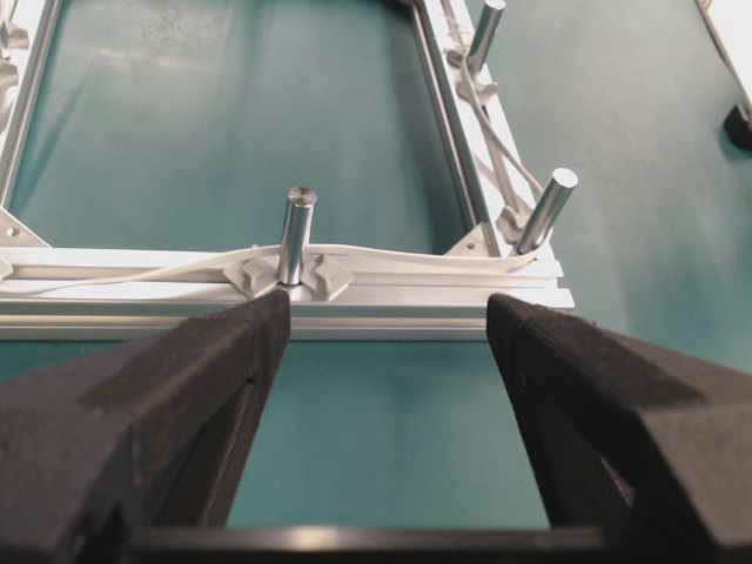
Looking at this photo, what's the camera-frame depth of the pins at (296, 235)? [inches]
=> 12.6 in
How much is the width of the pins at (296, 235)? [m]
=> 0.012 m
